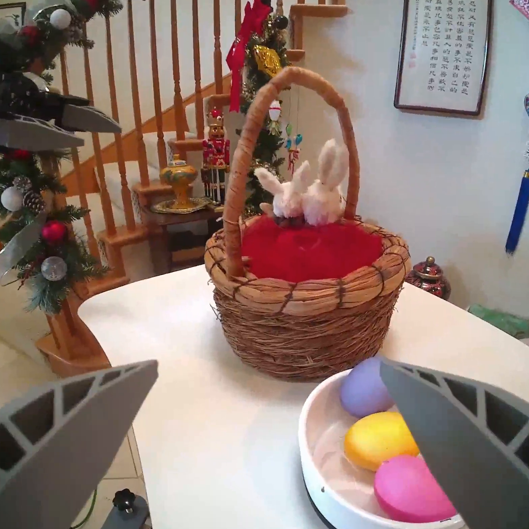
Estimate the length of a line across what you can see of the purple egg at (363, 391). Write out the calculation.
True size: about 3.7 cm
Edges: (355, 366), (371, 414)
Size in pixels = sqrt((371 - 355)^2 + (414 - 366)^2) = 51 px
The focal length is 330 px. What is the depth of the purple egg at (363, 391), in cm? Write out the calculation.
Depth = focal length * true size / size in pixels = 330 * 3.7 / 51 = 23.9 cm
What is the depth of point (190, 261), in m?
1.310
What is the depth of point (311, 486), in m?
0.206
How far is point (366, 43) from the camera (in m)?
1.294
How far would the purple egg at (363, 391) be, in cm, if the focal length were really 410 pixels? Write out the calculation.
Depth = focal length * true size / size in pixels = 410 * 3.7 / 51 = 29.7 cm
